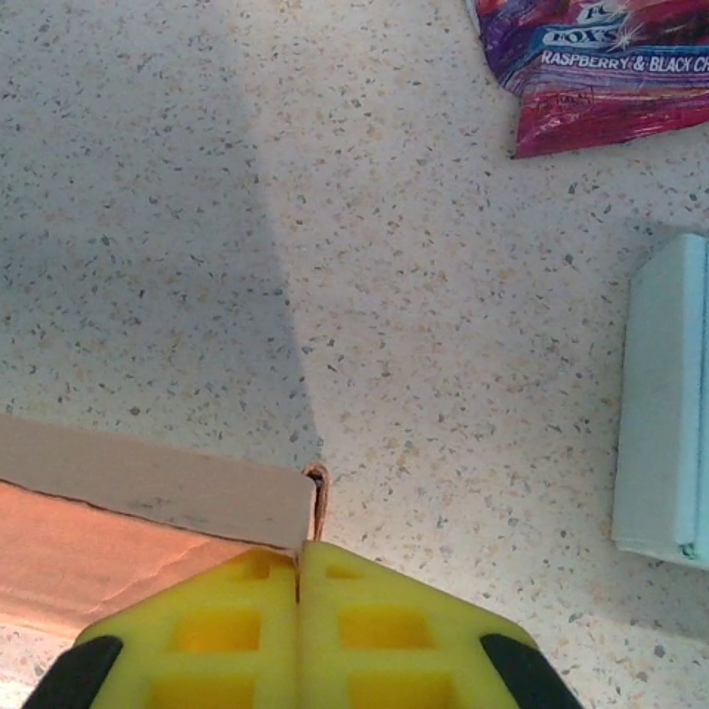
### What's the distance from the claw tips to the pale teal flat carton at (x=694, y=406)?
14.5cm

